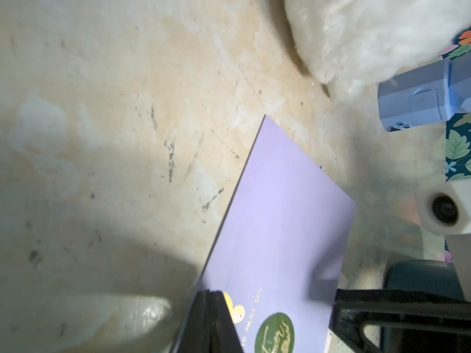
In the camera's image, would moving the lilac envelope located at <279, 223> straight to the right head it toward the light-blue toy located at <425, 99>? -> yes
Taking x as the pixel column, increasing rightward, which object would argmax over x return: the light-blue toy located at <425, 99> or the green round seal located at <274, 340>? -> the light-blue toy
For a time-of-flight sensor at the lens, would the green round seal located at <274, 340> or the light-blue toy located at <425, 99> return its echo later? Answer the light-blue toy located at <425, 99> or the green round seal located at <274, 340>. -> the light-blue toy
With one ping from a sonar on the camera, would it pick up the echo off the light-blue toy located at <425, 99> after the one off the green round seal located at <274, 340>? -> yes
